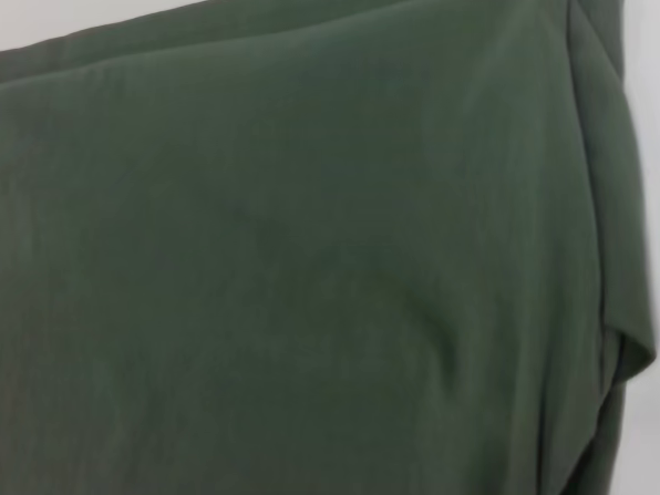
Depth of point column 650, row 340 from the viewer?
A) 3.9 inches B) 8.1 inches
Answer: B
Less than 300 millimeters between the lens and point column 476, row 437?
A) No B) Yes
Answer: B
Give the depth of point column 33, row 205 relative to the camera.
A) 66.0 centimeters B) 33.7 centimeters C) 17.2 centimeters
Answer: B
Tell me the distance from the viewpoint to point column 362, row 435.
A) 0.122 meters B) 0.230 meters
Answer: B
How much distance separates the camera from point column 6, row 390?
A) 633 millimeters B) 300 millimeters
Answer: B
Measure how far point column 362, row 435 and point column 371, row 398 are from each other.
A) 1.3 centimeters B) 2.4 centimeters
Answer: A
